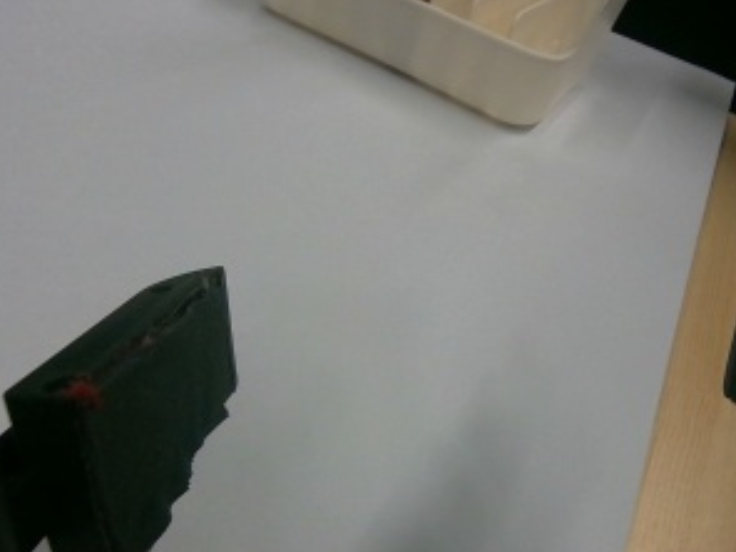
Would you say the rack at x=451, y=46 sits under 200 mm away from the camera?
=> No
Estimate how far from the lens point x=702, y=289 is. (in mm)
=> 272 mm
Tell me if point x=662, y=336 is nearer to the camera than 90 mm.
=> No
